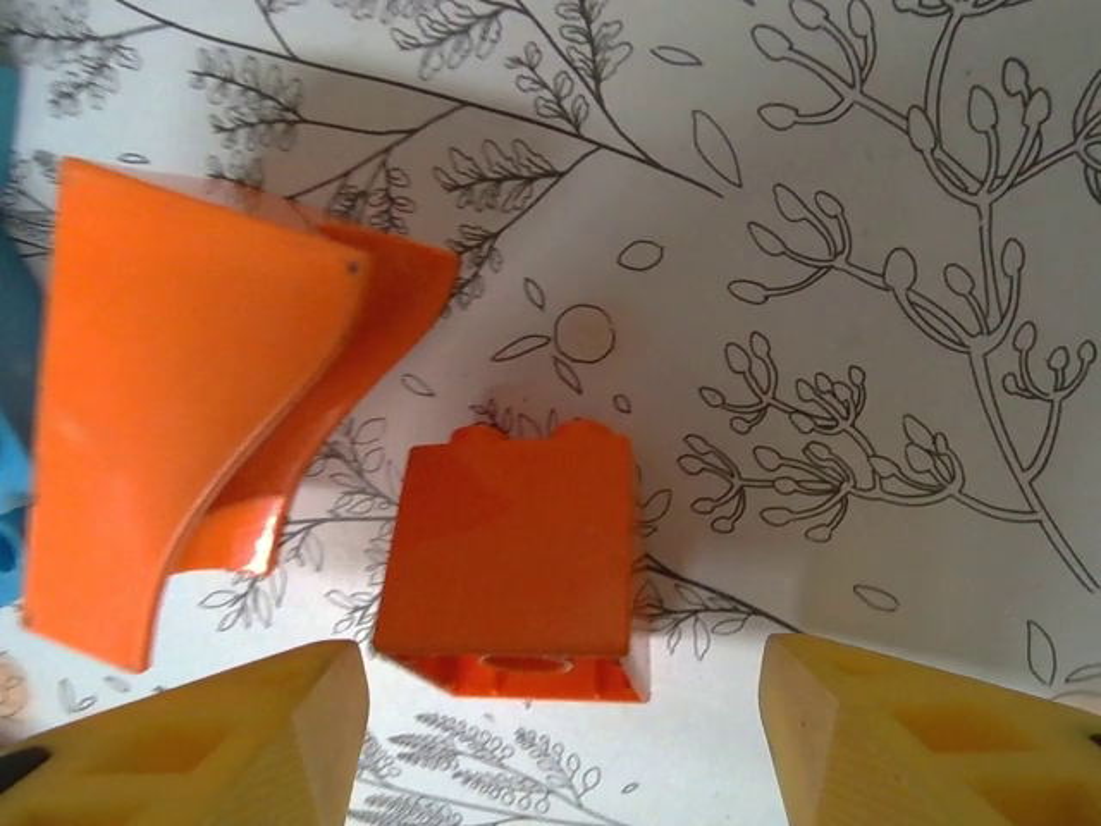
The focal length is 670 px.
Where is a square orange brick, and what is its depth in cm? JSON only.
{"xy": [510, 560], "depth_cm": 8.3}
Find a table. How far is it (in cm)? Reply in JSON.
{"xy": [861, 257], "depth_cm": 9.0}
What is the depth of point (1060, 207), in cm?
8.5
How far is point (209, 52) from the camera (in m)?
0.100
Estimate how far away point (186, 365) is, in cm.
7.7
